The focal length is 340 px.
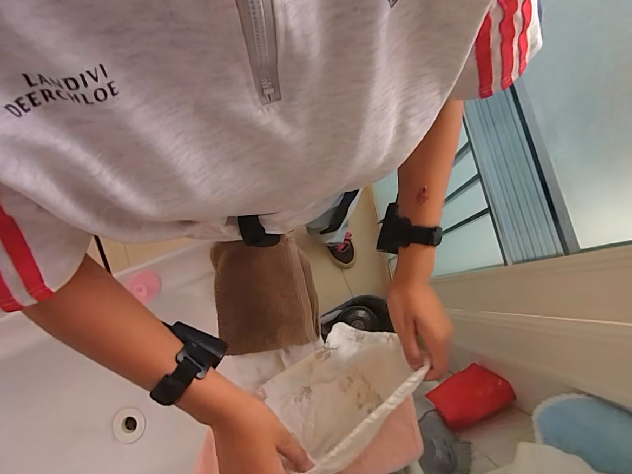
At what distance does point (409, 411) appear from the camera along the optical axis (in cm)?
47.6

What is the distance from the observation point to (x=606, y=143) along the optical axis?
1.121 ft

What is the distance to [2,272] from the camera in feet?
0.72

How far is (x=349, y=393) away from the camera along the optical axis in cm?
45.6

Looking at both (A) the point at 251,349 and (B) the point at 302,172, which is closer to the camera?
(B) the point at 302,172

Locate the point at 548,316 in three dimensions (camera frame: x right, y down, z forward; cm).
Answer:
(30.9, 10.5, 44.6)

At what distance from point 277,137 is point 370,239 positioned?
1.21 meters

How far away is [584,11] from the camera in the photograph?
33.9cm

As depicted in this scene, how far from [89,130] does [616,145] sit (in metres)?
0.45

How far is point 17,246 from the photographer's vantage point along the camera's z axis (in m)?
0.21

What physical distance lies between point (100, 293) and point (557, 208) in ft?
1.71

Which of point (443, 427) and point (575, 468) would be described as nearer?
point (575, 468)

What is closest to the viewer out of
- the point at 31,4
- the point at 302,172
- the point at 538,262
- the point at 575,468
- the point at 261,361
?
the point at 31,4

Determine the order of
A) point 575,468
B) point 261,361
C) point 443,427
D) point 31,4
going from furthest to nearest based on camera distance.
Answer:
point 443,427 > point 261,361 > point 575,468 > point 31,4

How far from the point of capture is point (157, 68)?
0.17 metres

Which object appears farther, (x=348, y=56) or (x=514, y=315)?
(x=514, y=315)

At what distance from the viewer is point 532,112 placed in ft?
1.38

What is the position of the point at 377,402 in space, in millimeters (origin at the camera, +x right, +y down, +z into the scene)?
(81, 219, 445)

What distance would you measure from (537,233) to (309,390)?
0.38 m

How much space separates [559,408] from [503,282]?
19.0 cm

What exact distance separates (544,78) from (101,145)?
465mm

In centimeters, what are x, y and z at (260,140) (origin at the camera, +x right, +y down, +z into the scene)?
(-3.8, -6.6, 23.1)

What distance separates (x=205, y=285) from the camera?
1.854 ft
